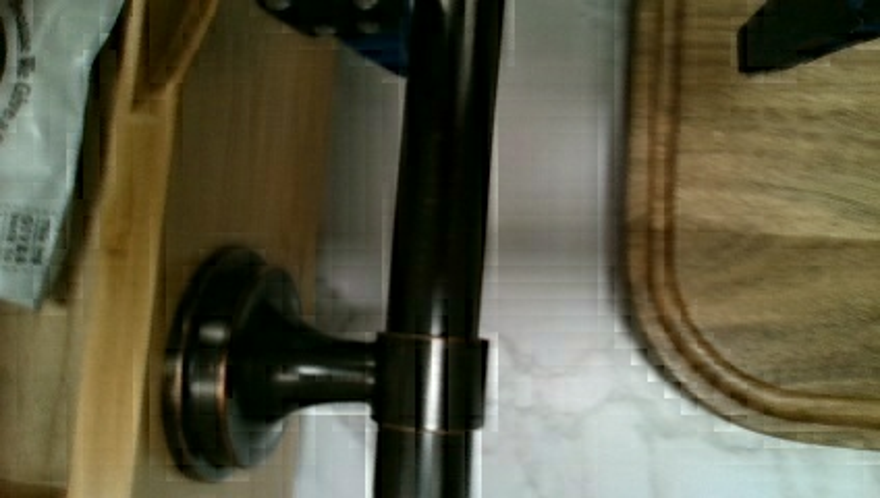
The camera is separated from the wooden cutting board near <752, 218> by 204 mm.
